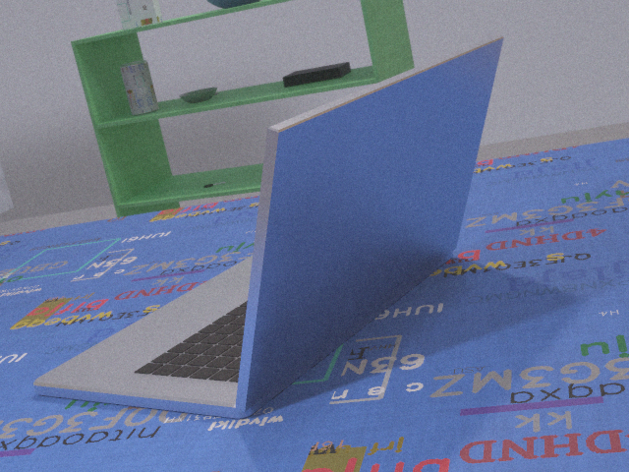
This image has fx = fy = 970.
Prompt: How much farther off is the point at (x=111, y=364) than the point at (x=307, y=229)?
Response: 14.6 centimetres.

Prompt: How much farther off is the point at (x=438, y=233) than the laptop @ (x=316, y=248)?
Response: 19.3 centimetres.

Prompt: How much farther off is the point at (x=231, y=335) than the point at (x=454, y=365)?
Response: 11.0 centimetres.

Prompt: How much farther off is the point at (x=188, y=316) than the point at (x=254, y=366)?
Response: 21.8 centimetres.

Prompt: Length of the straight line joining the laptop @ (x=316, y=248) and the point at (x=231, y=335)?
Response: 16.1 centimetres.

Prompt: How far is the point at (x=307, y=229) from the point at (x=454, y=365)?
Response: 14.2 centimetres.

